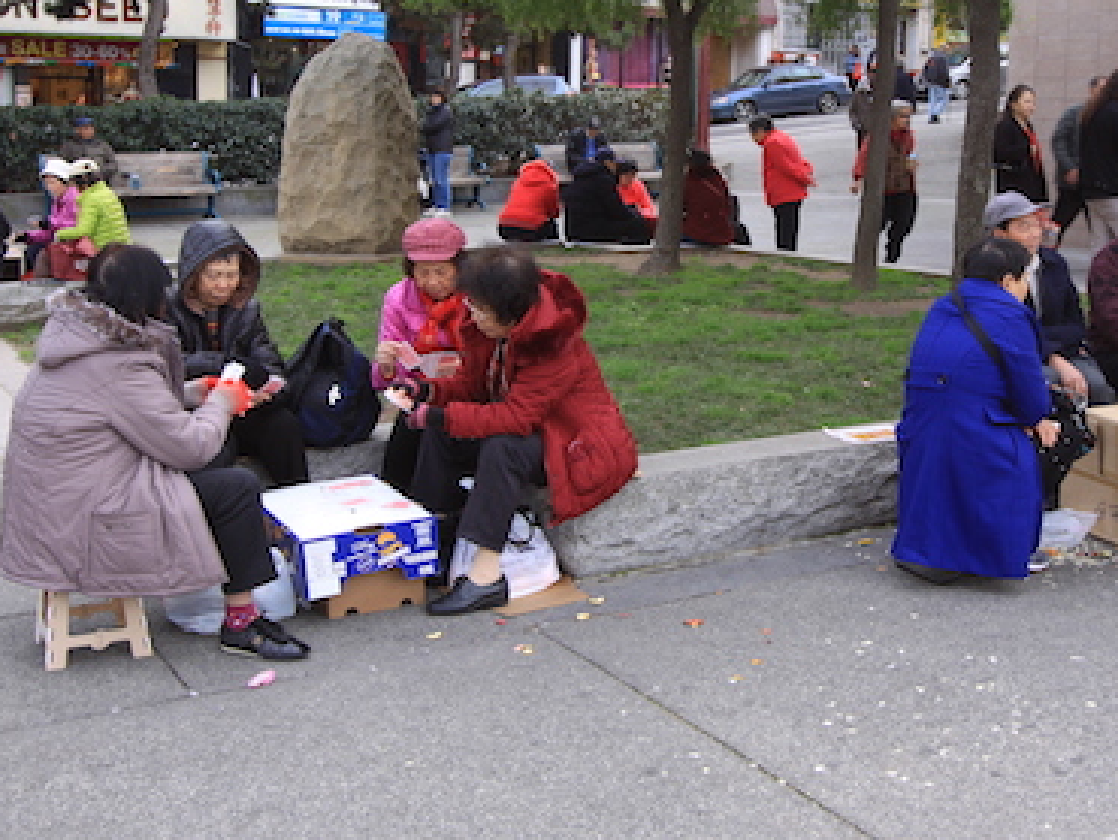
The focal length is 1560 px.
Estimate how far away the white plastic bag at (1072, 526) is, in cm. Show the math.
Edges: (1042, 520), (1097, 520)
True size ≈ 20.6 cm
Size in pixels = 1097 - 1042 = 55 px
Depth = focal length · true size / size in pixels = 1560 · 20.6 / 55 = 584.3 cm
